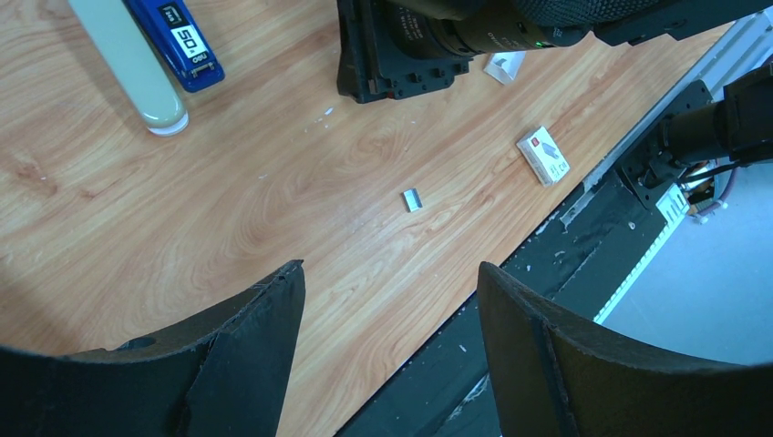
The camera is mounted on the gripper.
Input: What's the actual width across the small white box at (538,146), in centimeters? A rough figure will do.
Output: 3
Input: Looking at this picture, how long is the small white box at (538,146), in centimeters? A rough figure will do.
Output: 6
